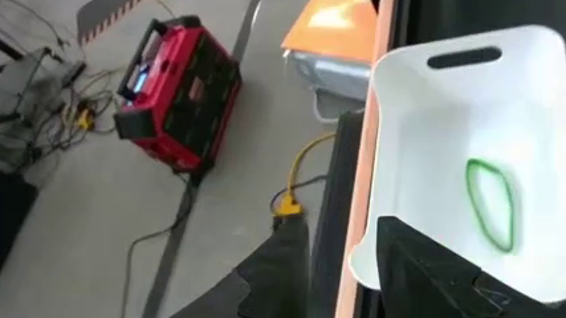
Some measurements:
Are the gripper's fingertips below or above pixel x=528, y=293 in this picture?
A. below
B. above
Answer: B
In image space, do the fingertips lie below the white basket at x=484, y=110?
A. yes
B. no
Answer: A
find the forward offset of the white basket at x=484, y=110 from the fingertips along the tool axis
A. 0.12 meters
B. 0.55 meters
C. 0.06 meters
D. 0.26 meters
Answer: D
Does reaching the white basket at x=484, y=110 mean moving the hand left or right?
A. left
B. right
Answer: B
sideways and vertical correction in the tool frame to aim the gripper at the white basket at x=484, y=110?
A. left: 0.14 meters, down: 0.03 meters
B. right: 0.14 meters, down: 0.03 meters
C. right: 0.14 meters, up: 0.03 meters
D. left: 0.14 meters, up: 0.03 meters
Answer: B
